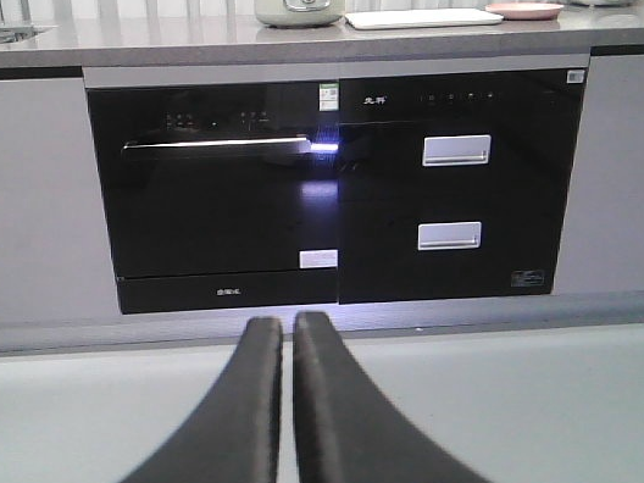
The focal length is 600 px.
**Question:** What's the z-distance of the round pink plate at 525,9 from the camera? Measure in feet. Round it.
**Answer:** Depth: 5 ft.

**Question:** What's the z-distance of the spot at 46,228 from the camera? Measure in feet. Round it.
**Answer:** Depth: 5 ft.

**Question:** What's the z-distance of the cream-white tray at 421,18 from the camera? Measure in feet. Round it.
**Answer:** Depth: 5 ft.

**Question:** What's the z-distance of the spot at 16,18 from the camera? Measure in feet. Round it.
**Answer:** Depth: 6 ft.

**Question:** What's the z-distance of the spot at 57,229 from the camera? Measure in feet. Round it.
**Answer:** Depth: 5 ft.

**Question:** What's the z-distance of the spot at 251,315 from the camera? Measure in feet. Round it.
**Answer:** Depth: 5 ft.

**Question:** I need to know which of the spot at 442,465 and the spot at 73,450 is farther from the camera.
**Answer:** That's the spot at 73,450.

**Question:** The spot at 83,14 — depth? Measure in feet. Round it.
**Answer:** About 6 ft from the camera.

